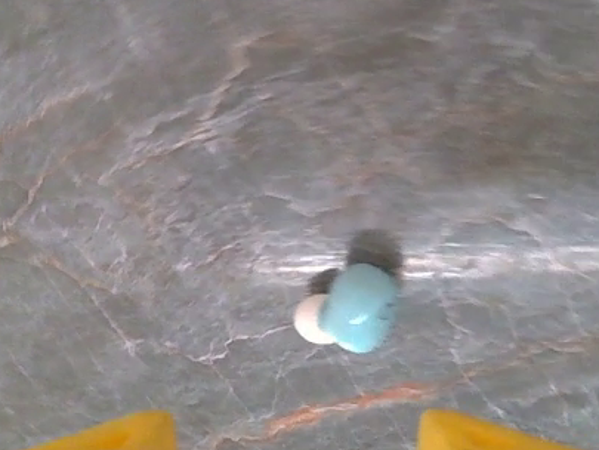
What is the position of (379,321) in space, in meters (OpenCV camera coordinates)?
(0.018, 0.022, 0.131)

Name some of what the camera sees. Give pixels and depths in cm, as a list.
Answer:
- teal earbud [357, 308]: 13.0 cm
- table [37, 165]: 15.4 cm

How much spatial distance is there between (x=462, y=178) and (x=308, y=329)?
5.1 cm

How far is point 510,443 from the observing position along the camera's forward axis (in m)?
0.078

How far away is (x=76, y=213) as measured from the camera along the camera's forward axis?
0.158 m

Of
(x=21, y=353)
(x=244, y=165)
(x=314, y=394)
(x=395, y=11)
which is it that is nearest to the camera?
(x=395, y=11)

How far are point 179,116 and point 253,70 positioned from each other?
22 mm

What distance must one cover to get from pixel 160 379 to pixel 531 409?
0.107 metres

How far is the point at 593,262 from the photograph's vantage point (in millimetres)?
122

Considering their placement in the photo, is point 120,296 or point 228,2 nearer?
point 228,2

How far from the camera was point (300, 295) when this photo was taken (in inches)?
5.86

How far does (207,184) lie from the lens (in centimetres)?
14.1

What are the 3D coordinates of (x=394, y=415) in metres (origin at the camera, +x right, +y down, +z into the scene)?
(0.026, 0.052, 0.159)

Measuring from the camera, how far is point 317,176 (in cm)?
13.1

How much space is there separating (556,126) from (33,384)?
0.606ft

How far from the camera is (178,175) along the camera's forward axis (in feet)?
0.467

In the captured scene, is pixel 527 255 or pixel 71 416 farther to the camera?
pixel 71 416

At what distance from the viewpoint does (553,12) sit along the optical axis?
0.103 meters
